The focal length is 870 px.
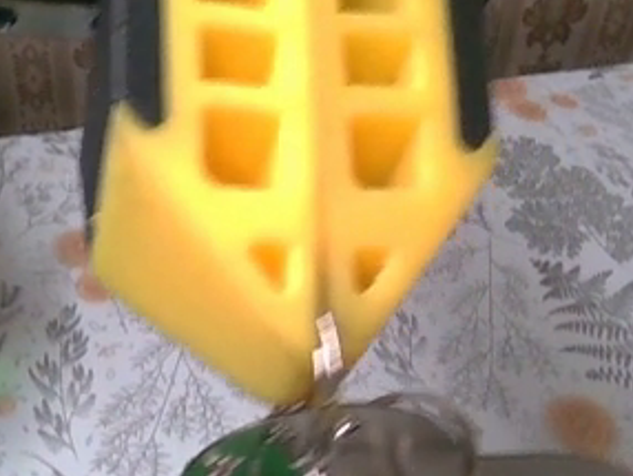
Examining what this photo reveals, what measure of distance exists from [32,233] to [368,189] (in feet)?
1.654

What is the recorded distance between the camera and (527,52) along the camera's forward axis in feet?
2.872

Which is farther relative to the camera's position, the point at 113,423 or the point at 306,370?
the point at 113,423

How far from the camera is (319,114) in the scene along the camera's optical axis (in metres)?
0.109

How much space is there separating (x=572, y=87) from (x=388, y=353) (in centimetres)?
37.4

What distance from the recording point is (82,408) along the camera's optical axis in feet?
1.560

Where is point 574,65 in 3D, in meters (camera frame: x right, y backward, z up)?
(0.260, -0.907, 0.176)

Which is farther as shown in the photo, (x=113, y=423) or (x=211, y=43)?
(x=113, y=423)

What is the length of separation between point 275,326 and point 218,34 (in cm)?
3.7

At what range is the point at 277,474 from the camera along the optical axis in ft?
0.350

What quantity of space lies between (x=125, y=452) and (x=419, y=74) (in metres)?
0.385

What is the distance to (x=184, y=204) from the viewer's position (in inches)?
3.99

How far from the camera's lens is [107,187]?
10.9 centimetres

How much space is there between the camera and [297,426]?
0.356 ft

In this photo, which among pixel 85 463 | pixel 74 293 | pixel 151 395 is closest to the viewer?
pixel 85 463

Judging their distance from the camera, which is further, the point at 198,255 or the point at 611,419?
the point at 611,419

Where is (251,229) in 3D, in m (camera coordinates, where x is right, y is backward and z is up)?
(-0.008, -0.103, 0.001)

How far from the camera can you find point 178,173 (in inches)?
4.00

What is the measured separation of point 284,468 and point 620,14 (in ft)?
2.854

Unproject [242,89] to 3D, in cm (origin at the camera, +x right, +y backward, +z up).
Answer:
(-0.9, -10.7, 1.8)

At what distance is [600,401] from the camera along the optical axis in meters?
0.515

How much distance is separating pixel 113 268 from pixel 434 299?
46.4 cm

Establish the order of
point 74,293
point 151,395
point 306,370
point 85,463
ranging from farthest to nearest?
point 74,293 → point 151,395 → point 85,463 → point 306,370
